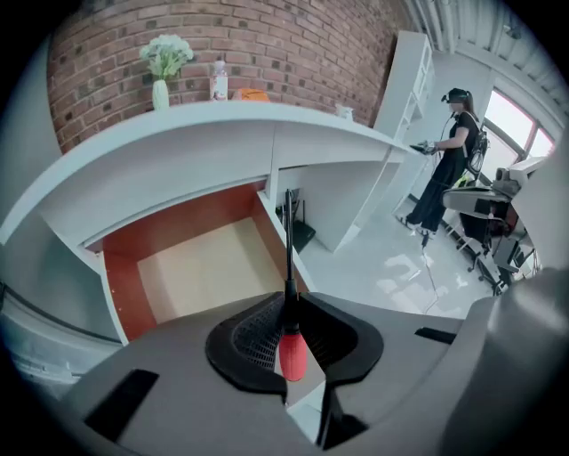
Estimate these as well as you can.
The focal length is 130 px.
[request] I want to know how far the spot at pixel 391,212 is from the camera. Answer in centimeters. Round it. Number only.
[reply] 124
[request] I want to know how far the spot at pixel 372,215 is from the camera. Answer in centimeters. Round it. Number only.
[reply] 130
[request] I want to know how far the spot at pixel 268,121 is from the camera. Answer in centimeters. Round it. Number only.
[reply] 12
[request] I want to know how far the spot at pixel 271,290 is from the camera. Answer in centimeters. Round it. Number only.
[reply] 24
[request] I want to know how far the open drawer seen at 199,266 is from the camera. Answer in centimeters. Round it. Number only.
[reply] 22
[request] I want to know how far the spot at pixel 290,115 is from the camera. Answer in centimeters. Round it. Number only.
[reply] 9
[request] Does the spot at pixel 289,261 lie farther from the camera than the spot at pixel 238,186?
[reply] no
